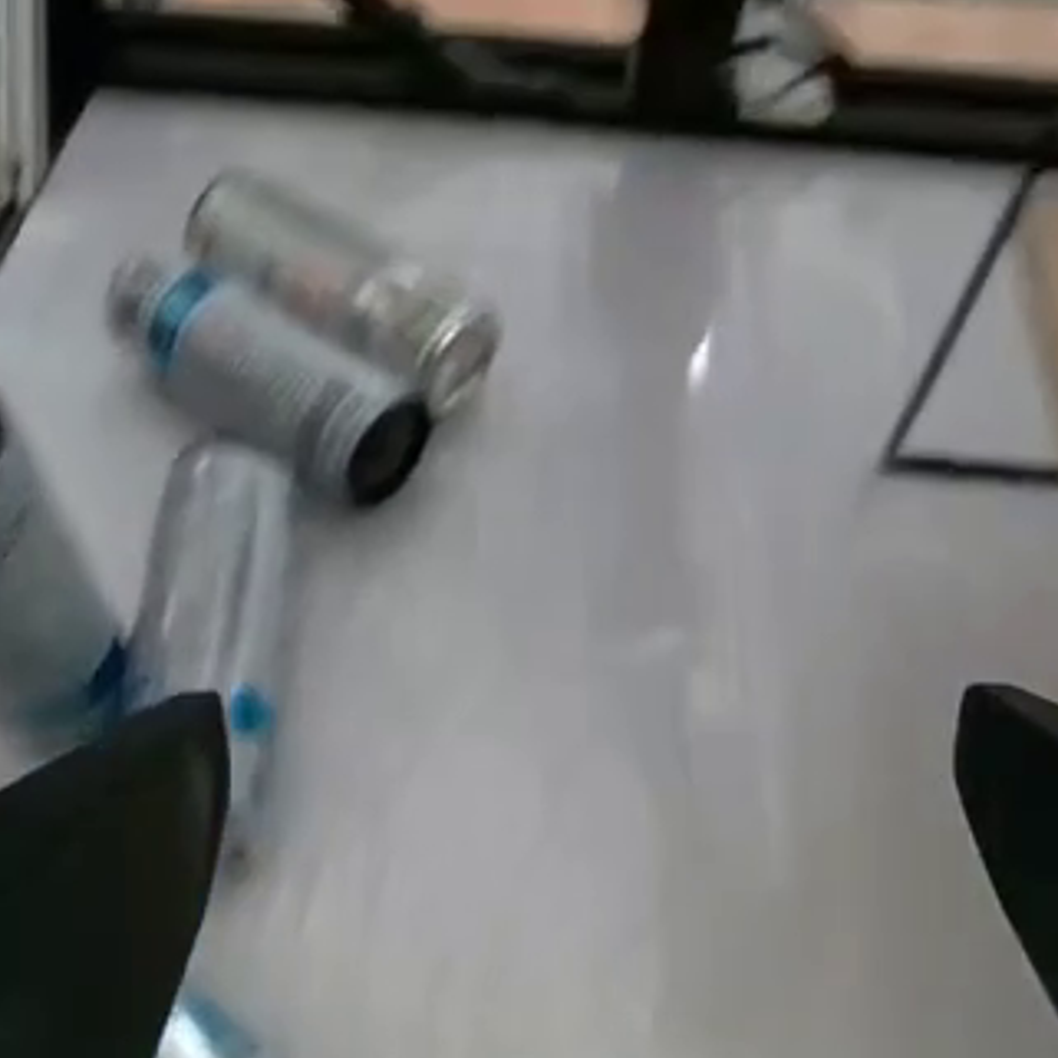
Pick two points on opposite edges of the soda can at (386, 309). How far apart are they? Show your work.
Actual size ~ 16.8 cm
Edge pixels: (203, 191), (485, 374)
Size in pixels = sqrt((485 - 203)**2 + (374 - 191)**2) = 336 px
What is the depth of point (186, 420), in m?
0.506
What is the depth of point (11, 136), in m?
0.587
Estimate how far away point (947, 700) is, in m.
0.432
